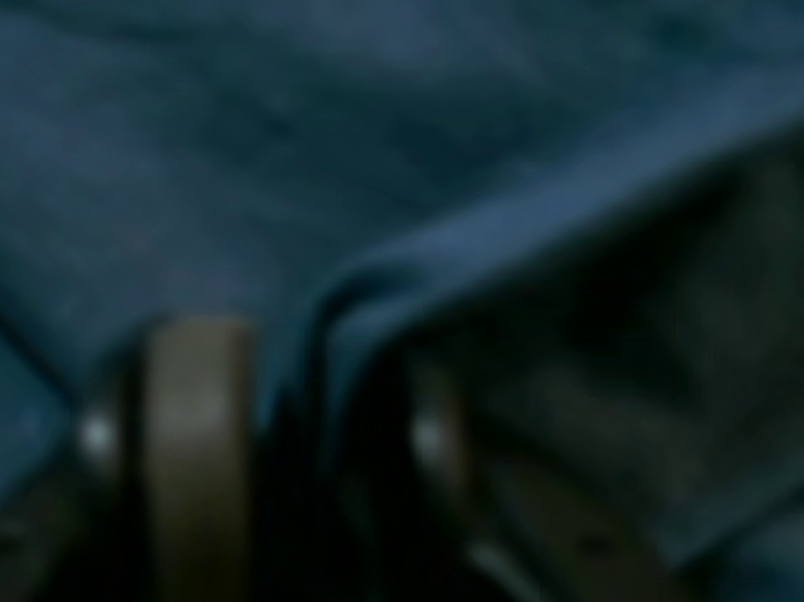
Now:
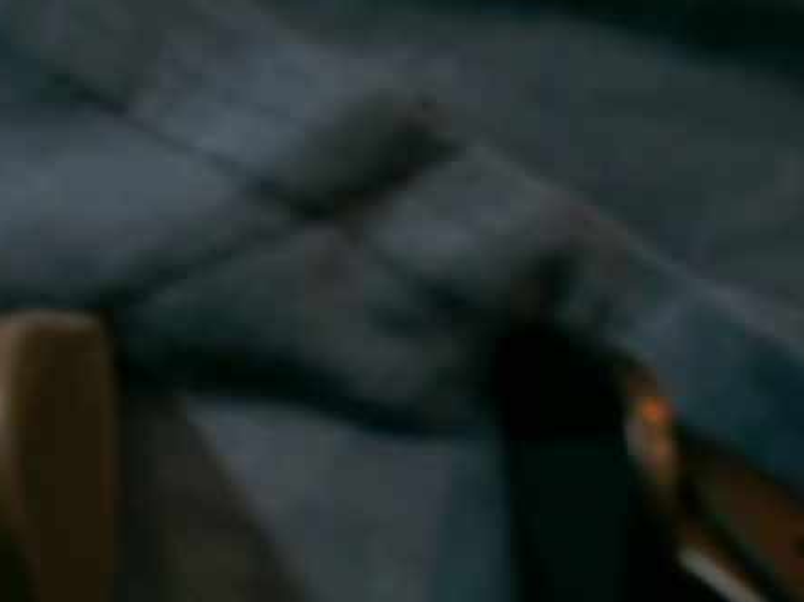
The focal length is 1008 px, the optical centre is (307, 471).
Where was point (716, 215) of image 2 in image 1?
out of view
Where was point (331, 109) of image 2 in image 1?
out of view
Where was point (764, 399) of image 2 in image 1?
out of view
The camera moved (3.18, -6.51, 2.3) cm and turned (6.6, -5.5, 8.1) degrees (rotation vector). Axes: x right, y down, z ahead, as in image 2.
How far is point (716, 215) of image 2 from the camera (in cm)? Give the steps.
Match in image 1: out of view, so can't triangulate
Depth by eye ≈ 12.0 cm
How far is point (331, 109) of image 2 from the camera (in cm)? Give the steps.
Match in image 1: out of view, so can't triangulate
Depth by eye ≈ 11.2 cm
